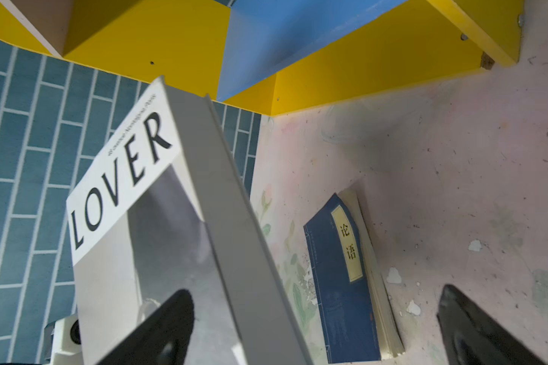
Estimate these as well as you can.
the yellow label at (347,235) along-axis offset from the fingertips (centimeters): 20.4
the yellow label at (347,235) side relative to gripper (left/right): right
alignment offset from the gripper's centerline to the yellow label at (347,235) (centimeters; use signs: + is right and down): (5.2, 16.3)
